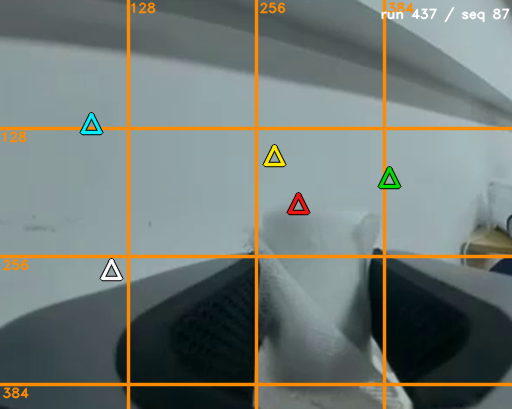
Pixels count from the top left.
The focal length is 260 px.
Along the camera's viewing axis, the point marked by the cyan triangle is 14.9 in out.
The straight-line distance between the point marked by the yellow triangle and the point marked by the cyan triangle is 13.4 in.
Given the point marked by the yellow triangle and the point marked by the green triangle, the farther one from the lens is the point marked by the green triangle.
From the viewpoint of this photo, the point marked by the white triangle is 16.6 in away.
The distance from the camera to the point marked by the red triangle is 22.5 in.
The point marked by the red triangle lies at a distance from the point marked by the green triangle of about 13.8 in.
